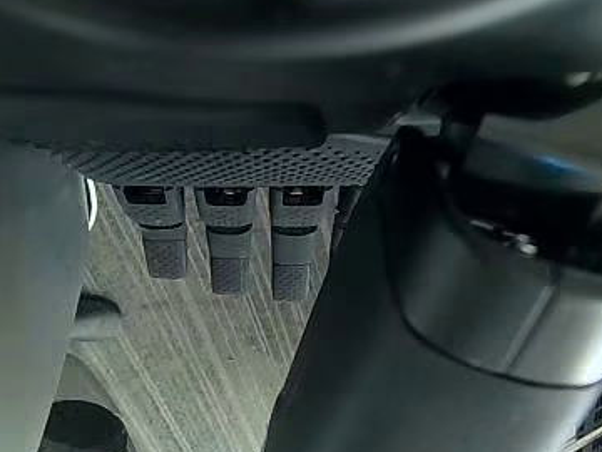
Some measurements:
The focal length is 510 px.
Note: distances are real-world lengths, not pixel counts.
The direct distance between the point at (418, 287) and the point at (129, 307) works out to 64.3 cm.
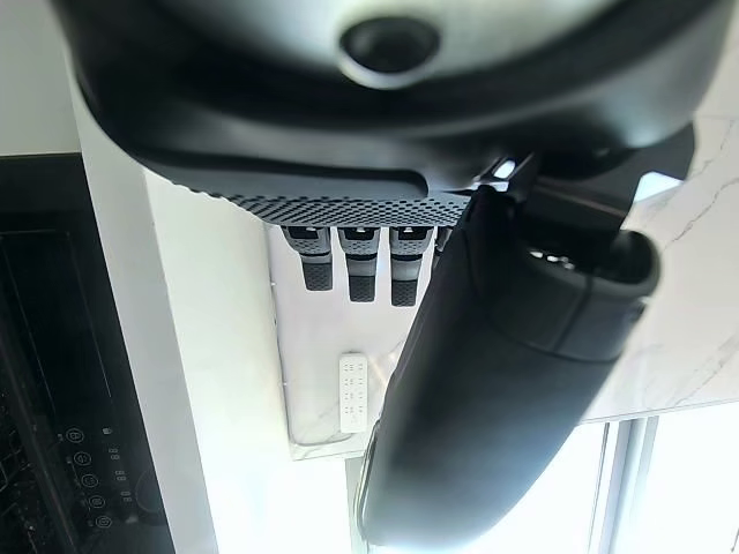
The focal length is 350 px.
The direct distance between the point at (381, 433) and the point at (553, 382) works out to 3.8 cm.
